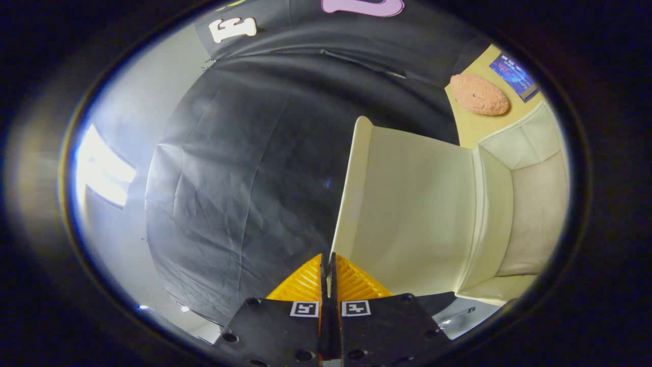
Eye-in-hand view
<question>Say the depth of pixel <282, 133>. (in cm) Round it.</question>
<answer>~50 cm.</answer>
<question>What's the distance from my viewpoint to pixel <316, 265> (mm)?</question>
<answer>~122 mm.</answer>
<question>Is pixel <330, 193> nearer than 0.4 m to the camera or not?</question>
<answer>Nope.</answer>
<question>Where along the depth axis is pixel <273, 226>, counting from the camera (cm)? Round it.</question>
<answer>~48 cm.</answer>
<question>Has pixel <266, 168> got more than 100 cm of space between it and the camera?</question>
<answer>Nope.</answer>
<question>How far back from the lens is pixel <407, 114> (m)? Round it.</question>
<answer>~0.55 m.</answer>
